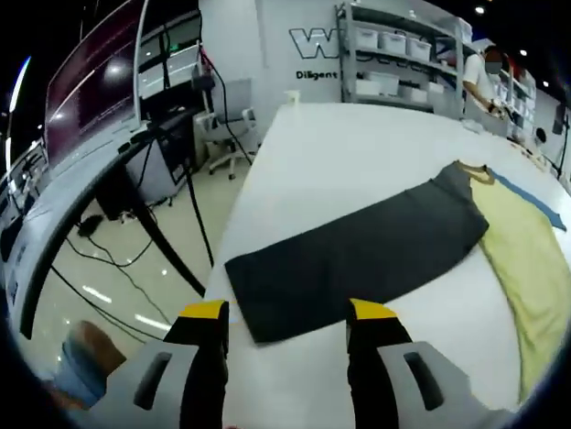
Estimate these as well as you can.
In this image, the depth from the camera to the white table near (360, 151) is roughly 347 millimeters.
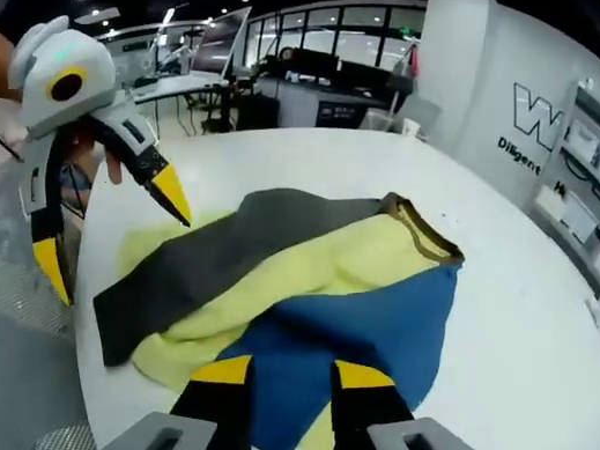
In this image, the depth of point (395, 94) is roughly 2220 millimeters.
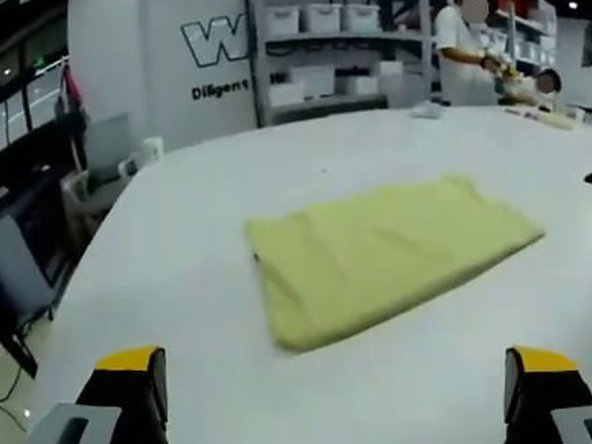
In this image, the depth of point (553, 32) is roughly 2398 millimeters.
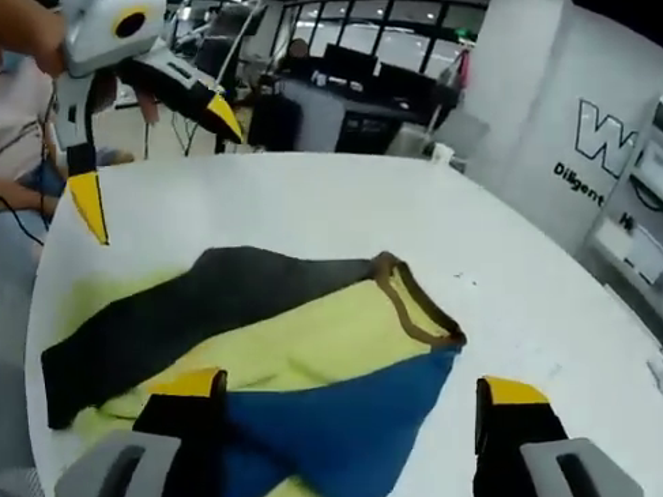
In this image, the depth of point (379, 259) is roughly 386 millimeters.
